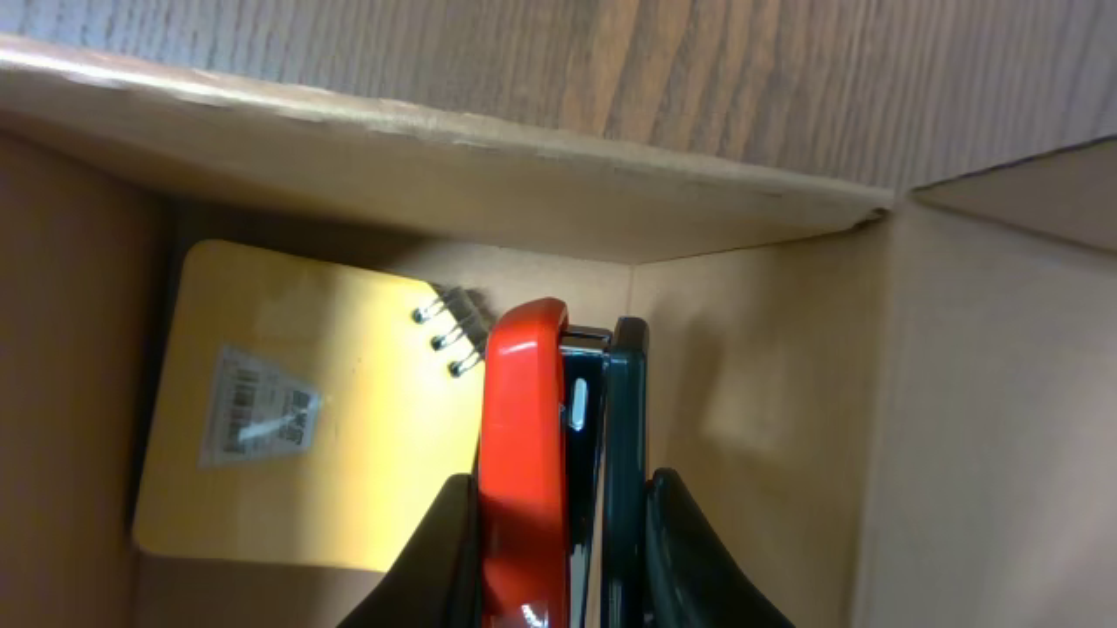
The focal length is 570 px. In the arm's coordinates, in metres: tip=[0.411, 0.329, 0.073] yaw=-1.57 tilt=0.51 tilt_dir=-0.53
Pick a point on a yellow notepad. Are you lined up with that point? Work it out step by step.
Yellow notepad: pixel (316, 424)
Where the gripper would land: (551, 519)
Gap right in the image ≈ -0.045 m
Gap up in the image ≈ 0.005 m
Image right, in the arm's axes = (cos(yaw), sin(yaw)) = (cos(-1.57), sin(-1.57)) = (0.001, -1.000)
Image up, in the arm's axes = (-sin(yaw), cos(yaw)) = (1.000, 0.001)
Move = gap right × image right + gap up × image up = -0.045 × (0.001, -1.000) + 0.005 × (1.000, 0.001) = (0.005, 0.045) m
Goal = tip + move = (0.411, 0.329) + (0.005, 0.045) = (0.416, 0.374) m
Distance to move = √(0.005² + 0.045²) = 0.045 m
Lined up (within 0.02 m)? 0.045 ≥ 0.02, so no
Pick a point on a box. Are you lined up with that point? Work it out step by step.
Box: pixel (882, 402)
Where the gripper would land: (551, 519)
Gap right in the image ≈ 0.047 m
Gap up in the image ≈ 0.021 m
Image right, in the arm's axes = (cos(yaw), sin(yaw)) = (cos(-1.57), sin(-1.57)) = (0.001, -1.000)
Image up, in the arm's axes = (-sin(yaw), cos(yaw)) = (1.000, 0.001)
Move = gap right × image right + gap up × image up = 0.047 × (0.001, -1.000) + 0.021 × (1.000, 0.001) = (0.021, -0.047) m
Goal = tip + move = (0.411, 0.329) + (0.021, -0.047) = (0.432, 0.282) m
Distance to move = √(0.021² + (-0.047)²) = 0.051 m
Lined up (within 0.02 m)? 0.051 ≥ 0.02, so no
